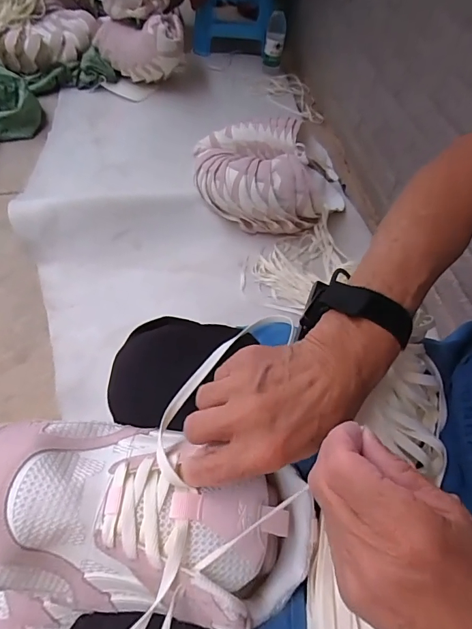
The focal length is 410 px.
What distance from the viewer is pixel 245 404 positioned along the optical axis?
25.0cm

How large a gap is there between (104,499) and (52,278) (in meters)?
0.77

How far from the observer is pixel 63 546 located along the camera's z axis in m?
0.28

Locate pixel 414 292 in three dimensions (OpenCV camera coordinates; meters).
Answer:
(0.123, -0.016, 0.277)

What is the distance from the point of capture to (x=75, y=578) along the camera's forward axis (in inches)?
11.42

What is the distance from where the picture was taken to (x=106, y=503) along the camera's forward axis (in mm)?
281

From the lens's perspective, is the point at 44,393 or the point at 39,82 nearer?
the point at 44,393

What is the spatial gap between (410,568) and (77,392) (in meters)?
0.70

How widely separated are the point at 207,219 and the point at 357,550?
2.974 ft

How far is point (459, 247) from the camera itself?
0.30 m

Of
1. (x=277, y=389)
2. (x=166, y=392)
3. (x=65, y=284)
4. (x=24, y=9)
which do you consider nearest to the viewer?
(x=277, y=389)

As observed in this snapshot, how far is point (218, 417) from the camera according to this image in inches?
10.34

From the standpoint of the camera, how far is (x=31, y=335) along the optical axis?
2.921ft

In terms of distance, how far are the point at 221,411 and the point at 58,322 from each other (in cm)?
71.1

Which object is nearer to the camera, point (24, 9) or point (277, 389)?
point (277, 389)

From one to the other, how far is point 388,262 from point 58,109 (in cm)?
133.0

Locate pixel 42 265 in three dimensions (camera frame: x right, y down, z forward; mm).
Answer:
(-436, -116, 954)

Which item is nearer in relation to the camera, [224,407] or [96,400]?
[224,407]

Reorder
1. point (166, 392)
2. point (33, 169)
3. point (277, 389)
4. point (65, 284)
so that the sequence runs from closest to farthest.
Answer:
point (277, 389), point (166, 392), point (65, 284), point (33, 169)

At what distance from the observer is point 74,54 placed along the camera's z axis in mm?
1409

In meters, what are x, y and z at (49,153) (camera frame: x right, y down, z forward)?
(-0.532, -0.463, 1.173)

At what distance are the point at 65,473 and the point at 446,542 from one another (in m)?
0.23

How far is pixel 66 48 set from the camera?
1.40 m
